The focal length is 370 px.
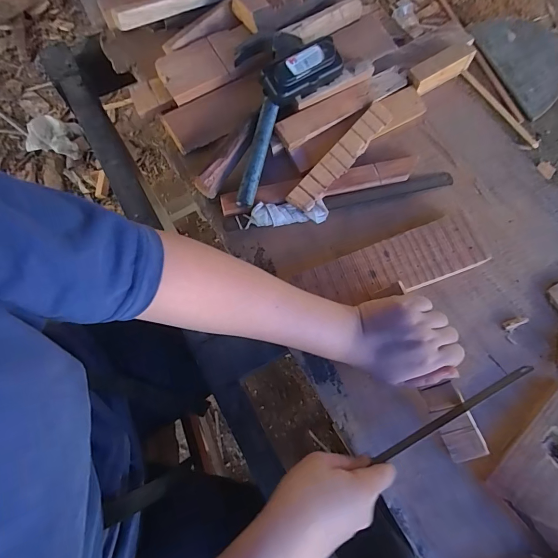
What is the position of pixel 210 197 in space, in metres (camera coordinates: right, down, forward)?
(-0.088, -0.104, 0.472)

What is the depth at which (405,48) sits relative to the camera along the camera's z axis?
0.543 meters

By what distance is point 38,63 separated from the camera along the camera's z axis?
1542mm

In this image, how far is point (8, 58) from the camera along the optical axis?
1579 mm

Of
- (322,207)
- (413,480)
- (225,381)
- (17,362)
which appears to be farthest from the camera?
(322,207)

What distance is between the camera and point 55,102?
4.933ft

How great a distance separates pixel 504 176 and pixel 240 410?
17.98 inches

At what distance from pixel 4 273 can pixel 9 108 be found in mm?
1733

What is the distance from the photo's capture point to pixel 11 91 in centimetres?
153.9

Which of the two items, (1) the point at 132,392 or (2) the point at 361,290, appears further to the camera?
(1) the point at 132,392

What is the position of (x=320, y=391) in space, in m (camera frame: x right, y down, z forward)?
(0.046, 0.124, 0.403)

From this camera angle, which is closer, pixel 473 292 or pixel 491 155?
pixel 473 292

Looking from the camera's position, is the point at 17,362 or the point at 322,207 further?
the point at 322,207

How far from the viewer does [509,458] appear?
35.9 cm

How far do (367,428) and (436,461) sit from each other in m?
0.074

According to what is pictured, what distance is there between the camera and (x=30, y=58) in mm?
1565

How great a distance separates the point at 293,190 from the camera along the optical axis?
455 millimetres

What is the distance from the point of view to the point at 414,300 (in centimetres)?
36.8

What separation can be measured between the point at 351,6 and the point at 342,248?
35.8cm

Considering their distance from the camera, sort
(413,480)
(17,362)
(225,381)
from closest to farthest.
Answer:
(17,362)
(413,480)
(225,381)

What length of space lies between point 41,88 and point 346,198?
1.623m

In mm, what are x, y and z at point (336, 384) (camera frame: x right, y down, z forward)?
(63, 116, 404)

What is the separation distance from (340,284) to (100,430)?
0.286 m
